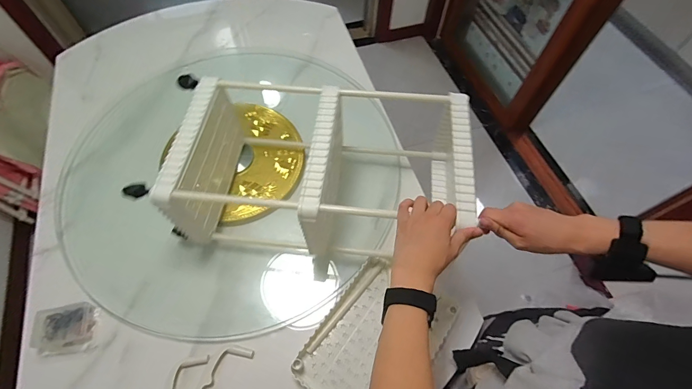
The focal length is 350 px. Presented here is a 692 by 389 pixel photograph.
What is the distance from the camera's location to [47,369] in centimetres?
62.4

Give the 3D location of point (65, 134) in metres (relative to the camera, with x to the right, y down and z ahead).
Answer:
(-0.711, -0.153, 0.880)

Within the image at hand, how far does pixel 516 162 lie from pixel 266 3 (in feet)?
4.589

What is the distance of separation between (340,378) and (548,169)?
163.3 centimetres

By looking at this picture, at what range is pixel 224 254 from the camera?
74.0 cm

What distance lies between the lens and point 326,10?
1.091 metres

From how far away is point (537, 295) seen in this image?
146.4cm

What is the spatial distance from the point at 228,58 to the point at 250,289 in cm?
68.4

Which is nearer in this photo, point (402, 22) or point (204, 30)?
point (204, 30)

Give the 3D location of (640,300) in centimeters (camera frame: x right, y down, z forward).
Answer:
(33.9, 12.2, 39.9)

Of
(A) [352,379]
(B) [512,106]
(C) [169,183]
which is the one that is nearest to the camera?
(C) [169,183]

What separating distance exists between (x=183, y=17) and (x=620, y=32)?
2439 mm

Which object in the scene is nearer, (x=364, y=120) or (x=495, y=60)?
(x=364, y=120)

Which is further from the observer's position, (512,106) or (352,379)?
(512,106)

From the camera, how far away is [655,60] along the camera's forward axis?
2.146m

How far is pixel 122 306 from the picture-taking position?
67.5cm

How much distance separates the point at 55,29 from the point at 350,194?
180.2 centimetres

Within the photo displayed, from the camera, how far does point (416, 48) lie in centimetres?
216.1

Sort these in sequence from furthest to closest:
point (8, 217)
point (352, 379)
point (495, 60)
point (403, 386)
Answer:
point (495, 60) > point (8, 217) > point (352, 379) > point (403, 386)

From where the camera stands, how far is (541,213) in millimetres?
478

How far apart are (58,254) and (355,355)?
652 mm

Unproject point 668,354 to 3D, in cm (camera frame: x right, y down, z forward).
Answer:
(26.2, 13.0, 28.2)

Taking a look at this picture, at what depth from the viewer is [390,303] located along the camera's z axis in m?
0.412
